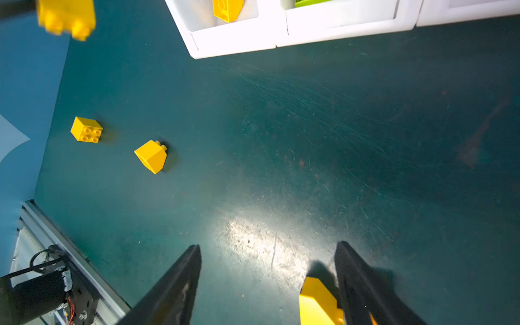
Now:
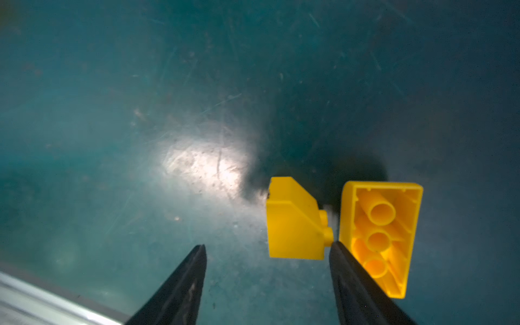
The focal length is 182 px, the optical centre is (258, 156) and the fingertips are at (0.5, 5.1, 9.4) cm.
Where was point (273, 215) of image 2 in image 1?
[303, 306]
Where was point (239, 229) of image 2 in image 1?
[283, 313]
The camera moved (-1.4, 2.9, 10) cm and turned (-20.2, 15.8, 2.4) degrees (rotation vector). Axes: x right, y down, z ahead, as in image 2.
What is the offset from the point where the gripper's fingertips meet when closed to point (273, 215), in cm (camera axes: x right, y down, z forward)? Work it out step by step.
In image 1: (303, 306)
Lens distortion: small
Without the rotation = (303, 306) rotated by (20.2, -15.8, -2.4) degrees = (252, 217)
Disparity in x = 252 - 273 = -21 px
Pixels from centre = 252 - 258 = -6 px
Depth = (focal length * move right - pixels from centre * move ahead) / disparity = (182 * (-1.4) - (-6) * 10) / (-21) = (-254.8 - (-60)) / (-21) = -194.8 / (-21) = 9.3 cm
Right of the camera ≈ 0.8 cm
Down from the camera ≈ 2.8 cm
From the fingertips = (right, down, depth) - fingertips = (0.8, 2.8, 9.3) - (0.5, 5.1, 9.4) = (0.3, -2.3, -0.1) cm
Is that point where the fingertips would close? no
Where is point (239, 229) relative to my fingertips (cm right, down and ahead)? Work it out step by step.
In image 1: (283, 313)
Lens distortion: small
Without the rotation = (283, 313) rotated by (20.2, -15.8, -2.4) degrees = (236, 224)
Disparity in y = 224 - 229 = -5 px, too small to triangulate
Depth ≈ 13.7 cm
Right of the camera ≈ -1.5 cm
Down from the camera ≈ 5.1 cm
From the fingertips = (right, down, depth) - fingertips = (-1.5, 5.1, 13.7) - (0.5, 5.1, 9.4) = (-2.0, 0.0, 4.3) cm
Is that point where the fingertips would close? no
